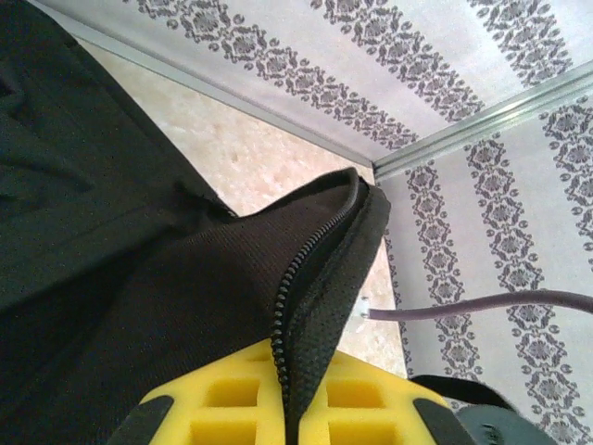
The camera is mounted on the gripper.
point (504, 219) z-depth	26 inches
the zipper seen at (306, 269) z-depth	3 inches
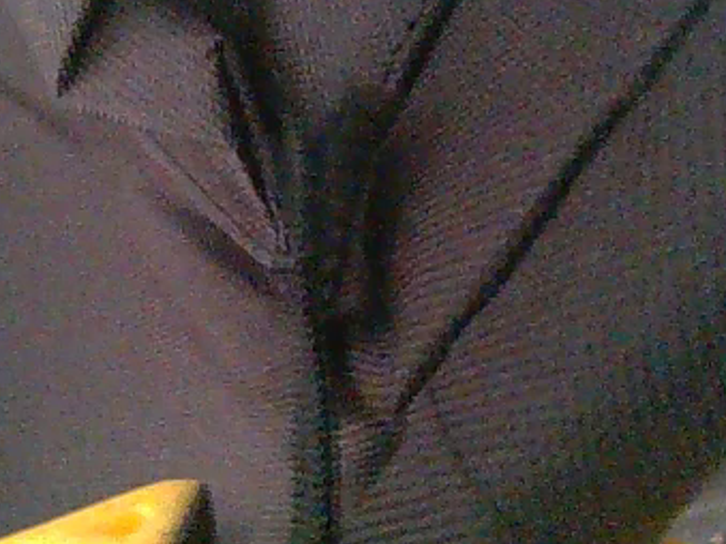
point (637, 521) z-depth	3 inches
point (183, 508) z-depth	3 inches
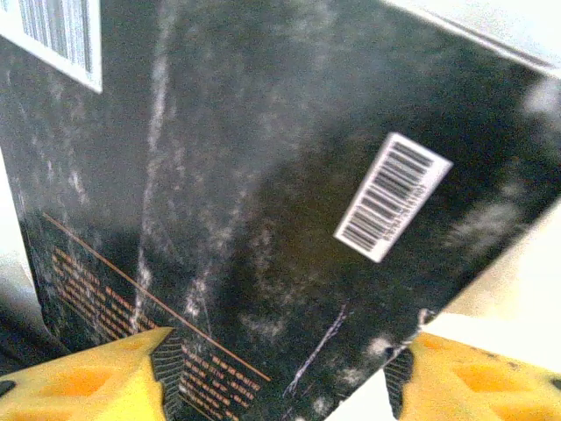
point (212, 356) z-depth	4 inches
point (506, 331) z-depth	3 inches
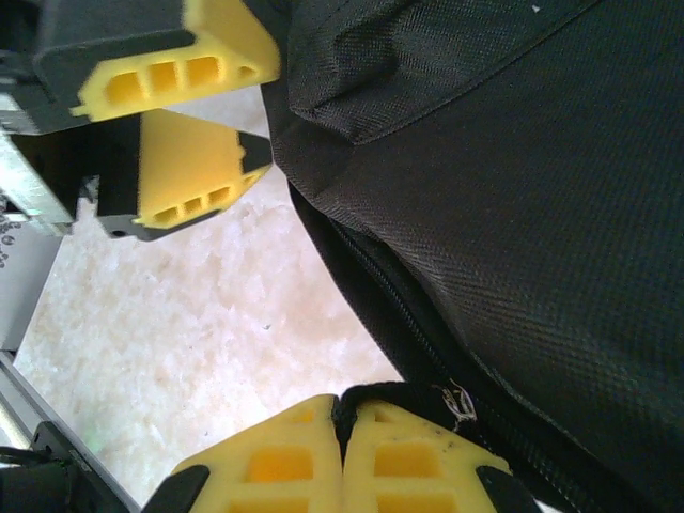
point (302, 410) z-depth	3 inches
point (141, 437) z-depth	14 inches
